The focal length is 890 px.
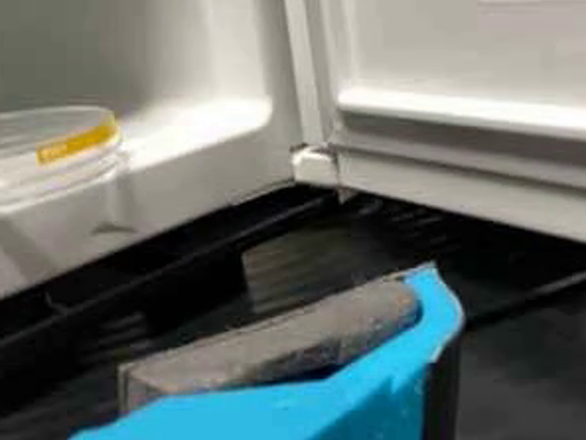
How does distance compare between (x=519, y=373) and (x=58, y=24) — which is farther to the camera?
(x=58, y=24)

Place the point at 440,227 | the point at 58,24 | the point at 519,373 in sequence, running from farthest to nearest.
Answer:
the point at 58,24
the point at 440,227
the point at 519,373

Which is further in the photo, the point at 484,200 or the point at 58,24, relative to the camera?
the point at 58,24

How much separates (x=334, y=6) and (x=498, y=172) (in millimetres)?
107

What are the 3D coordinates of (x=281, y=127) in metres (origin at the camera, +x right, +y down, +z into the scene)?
(-0.006, -0.046, 0.433)

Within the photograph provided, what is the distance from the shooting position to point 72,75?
1.841 feet

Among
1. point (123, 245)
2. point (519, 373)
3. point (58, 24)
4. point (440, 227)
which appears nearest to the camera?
point (519, 373)

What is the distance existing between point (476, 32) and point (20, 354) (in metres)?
0.204

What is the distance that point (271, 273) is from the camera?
0.423 metres

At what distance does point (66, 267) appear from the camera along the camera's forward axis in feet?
1.173

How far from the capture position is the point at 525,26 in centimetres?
29.0

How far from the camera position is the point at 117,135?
0.366 metres

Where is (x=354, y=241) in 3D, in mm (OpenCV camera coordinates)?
(31, 11, 446)

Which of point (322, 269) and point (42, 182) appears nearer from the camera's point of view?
point (42, 182)

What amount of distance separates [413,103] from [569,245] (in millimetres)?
103

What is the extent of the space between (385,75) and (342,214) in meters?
0.130

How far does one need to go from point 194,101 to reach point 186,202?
0.087 m

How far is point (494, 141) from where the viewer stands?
1.040 feet

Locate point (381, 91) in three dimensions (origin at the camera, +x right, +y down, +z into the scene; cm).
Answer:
(3.7, -5.4, 37.1)

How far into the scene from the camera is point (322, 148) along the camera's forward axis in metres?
0.436

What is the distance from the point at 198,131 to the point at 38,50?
0.694ft

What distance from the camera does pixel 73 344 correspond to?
378mm

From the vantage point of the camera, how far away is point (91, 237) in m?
0.365
